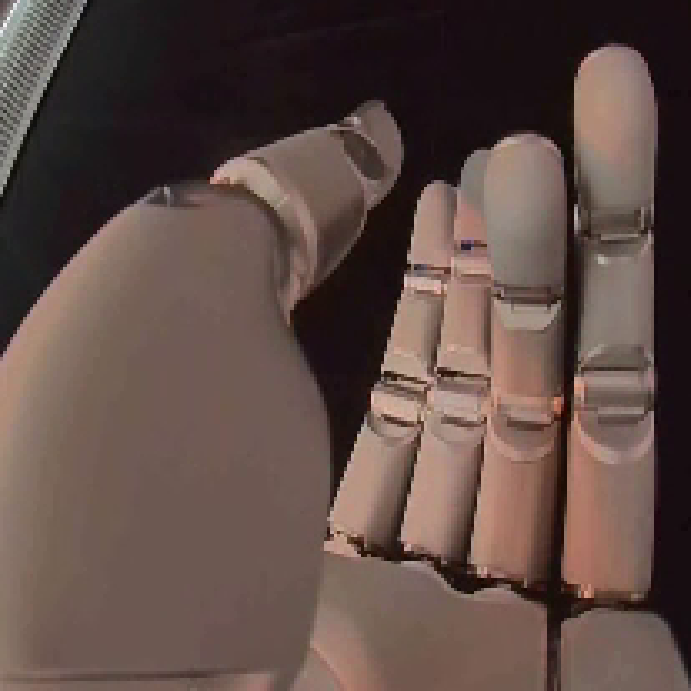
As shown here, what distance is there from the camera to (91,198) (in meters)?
1.00

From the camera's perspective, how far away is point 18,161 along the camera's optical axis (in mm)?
1230

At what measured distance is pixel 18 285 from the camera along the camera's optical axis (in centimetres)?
105.4

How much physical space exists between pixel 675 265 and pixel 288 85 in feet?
2.38

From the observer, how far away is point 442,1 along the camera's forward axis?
0.75m

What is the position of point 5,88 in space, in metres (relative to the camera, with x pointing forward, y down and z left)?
(1.195, -0.705, 1.185)

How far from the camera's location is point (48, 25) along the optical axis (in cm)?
127.7

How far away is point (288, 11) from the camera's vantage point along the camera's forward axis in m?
0.90

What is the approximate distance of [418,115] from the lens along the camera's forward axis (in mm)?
716

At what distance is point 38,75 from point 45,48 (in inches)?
3.65

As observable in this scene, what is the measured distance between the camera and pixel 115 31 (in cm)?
118.1

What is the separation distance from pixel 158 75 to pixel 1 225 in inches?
27.43

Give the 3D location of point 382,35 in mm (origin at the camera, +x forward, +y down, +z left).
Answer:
(784, -472, -77)

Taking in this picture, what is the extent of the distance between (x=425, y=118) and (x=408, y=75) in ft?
0.29

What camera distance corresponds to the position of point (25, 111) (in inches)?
49.27

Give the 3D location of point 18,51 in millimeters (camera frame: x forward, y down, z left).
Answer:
(1214, -830, 1166)
